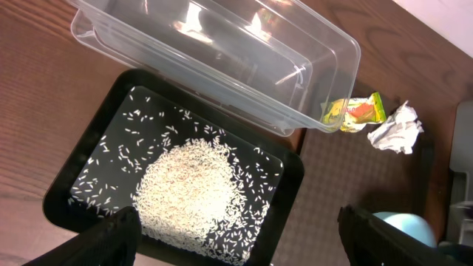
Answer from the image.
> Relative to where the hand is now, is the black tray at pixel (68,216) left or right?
left
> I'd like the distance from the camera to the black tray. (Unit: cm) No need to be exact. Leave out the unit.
27
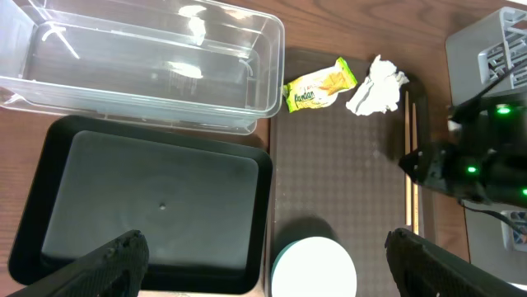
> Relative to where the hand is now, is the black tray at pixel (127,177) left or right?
left
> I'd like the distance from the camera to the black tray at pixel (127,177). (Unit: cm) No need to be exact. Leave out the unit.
35
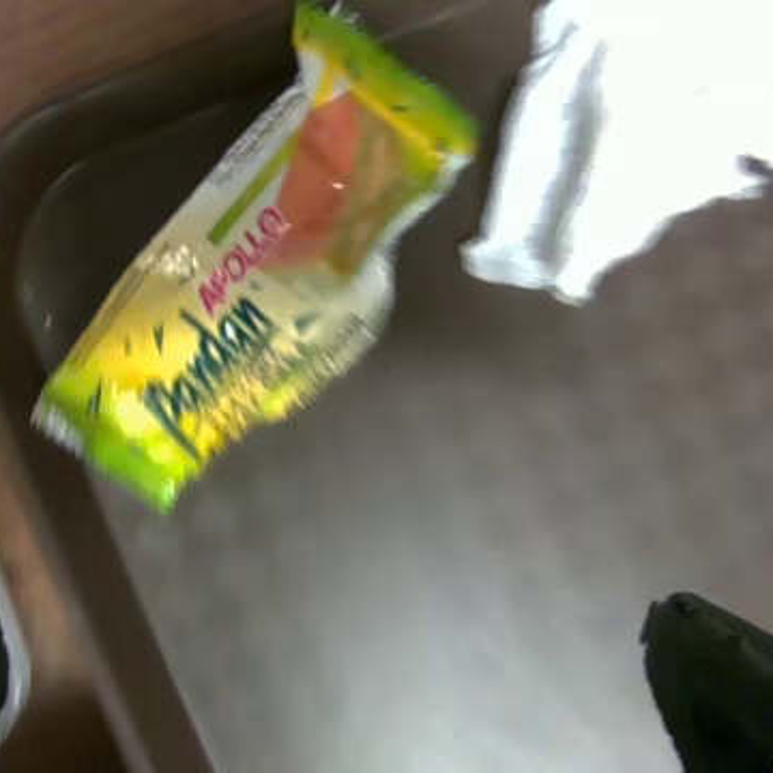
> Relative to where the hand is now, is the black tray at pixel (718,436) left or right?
right
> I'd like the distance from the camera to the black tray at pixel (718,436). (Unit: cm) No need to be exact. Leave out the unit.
19
